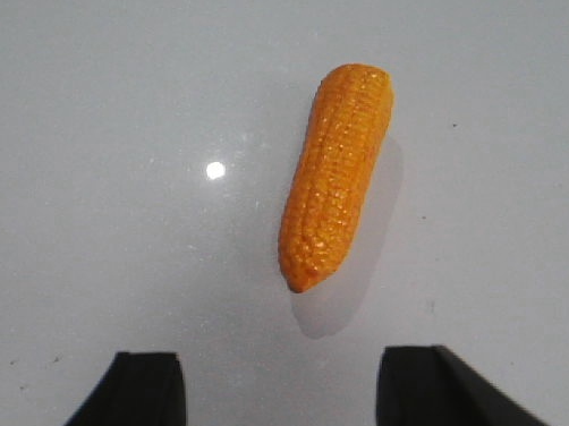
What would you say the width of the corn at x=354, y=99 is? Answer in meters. About 0.038 meters.
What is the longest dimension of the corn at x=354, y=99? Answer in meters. 0.131 meters.
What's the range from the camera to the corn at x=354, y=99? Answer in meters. Somewhere near 0.300 meters.
